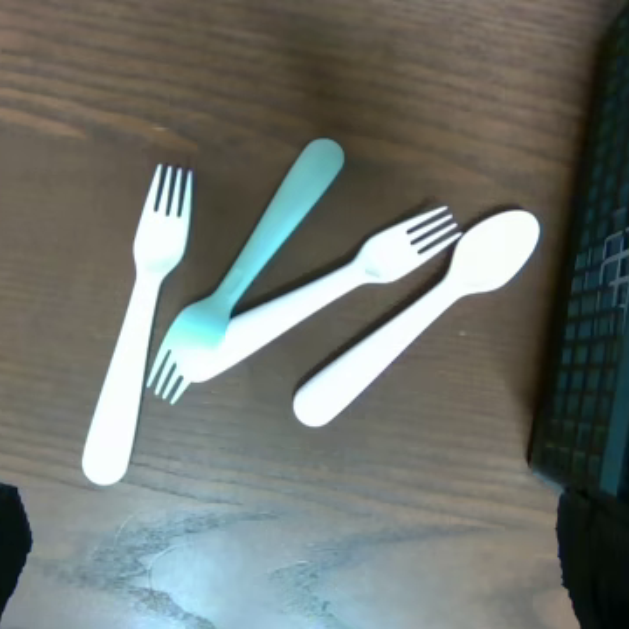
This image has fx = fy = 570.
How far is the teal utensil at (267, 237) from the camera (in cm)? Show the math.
Physical span ≈ 15.9 cm
Endpoints: (156, 386), (338, 145)
Apparent span = sqrt((338 - 156)^2 + (386 - 145)^2) = 302 px
Depth = focal length * physical span / apparent span = 570 * 15.9 / 302 = 30.0 cm
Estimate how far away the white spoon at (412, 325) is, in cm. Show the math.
Physical span ≈ 16.2 cm
Endpoints: (307, 424), (531, 216)
Apparent span = sqrt((531 - 307)^2 + (424 - 216)^2) = 306 px
Depth = focal length * physical span / apparent span = 570 * 16.2 / 306 = 30.2 cm
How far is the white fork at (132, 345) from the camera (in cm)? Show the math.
Physical span ≈ 16.7 cm
Endpoints: (96, 483), (180, 168)
Apparent span = sqrt((180 - 96)^2 + (483 - 168)^2) = 326 px
Depth = focal length * physical span / apparent span = 570 * 16.7 / 326 = 29.2 cm
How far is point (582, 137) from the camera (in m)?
0.316
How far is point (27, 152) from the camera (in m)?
0.297
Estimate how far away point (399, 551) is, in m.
0.288
